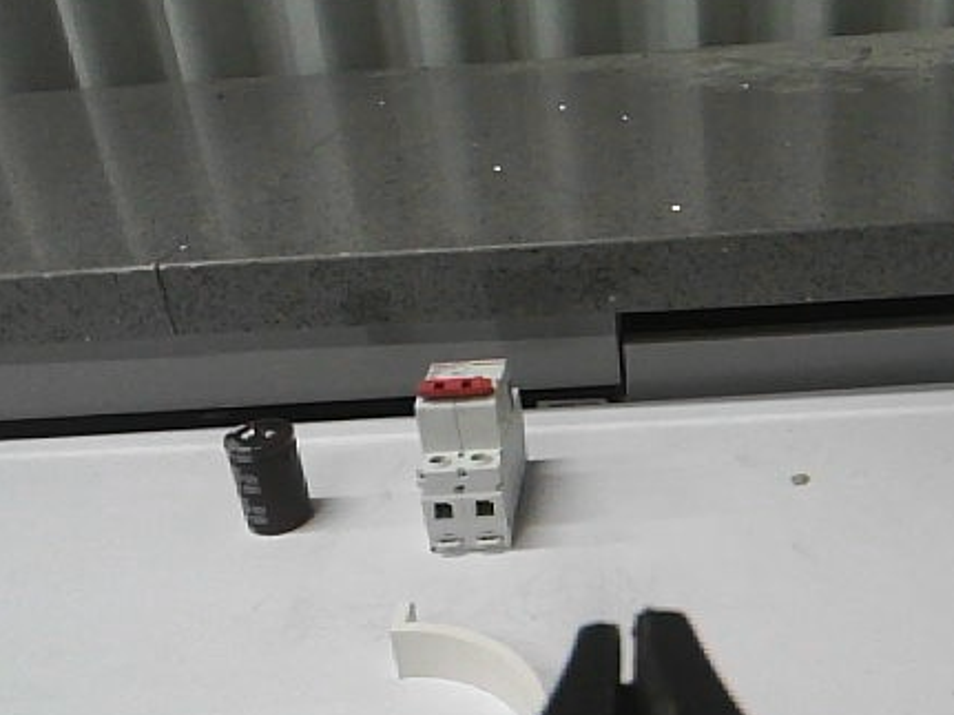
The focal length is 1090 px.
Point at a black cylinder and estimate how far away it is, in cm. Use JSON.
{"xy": [268, 477], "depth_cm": 49.0}
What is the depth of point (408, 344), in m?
0.582
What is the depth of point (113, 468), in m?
0.577
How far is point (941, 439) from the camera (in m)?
0.533
